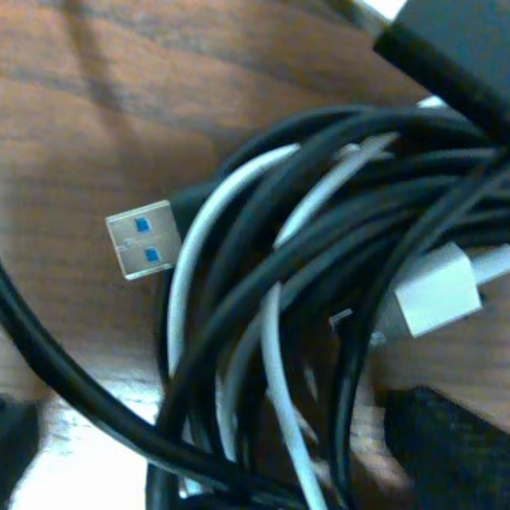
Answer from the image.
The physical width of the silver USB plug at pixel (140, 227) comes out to 1.3 centimeters.
